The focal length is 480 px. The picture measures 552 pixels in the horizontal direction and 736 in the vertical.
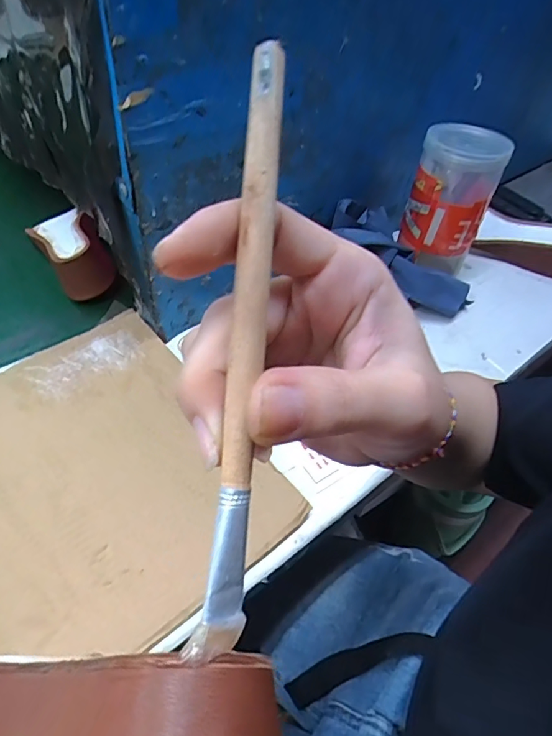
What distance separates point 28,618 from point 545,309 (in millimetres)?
616

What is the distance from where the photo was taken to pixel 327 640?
1.470ft

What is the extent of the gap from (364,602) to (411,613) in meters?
0.04

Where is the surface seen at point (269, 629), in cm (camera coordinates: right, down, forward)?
(-0.7, 27.0, 49.5)

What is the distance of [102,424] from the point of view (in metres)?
0.41

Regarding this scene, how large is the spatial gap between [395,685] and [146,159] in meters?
0.45

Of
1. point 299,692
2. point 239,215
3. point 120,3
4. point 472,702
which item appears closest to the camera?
point 239,215

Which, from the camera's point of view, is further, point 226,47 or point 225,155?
point 225,155

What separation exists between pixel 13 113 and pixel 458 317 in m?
0.54

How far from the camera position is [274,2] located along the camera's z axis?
1.077 ft

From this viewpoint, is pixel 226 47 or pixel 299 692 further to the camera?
pixel 299 692

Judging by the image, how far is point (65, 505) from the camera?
1.232ft

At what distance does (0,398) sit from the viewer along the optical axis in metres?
0.43

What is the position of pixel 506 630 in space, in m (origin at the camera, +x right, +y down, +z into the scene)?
(0.124, 0.142, 0.258)

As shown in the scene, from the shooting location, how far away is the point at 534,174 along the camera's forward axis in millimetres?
860

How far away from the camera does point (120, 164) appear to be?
1.182 feet

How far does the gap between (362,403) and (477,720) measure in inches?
8.59

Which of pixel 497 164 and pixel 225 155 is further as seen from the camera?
pixel 497 164

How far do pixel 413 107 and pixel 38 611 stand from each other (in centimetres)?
65.8

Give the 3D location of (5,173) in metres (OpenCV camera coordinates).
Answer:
(-0.394, -0.283, 0.697)

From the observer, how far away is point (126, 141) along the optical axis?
339 millimetres

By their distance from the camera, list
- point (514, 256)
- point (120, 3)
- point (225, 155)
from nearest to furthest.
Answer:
point (120, 3) < point (225, 155) < point (514, 256)

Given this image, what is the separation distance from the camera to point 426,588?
18.39 inches
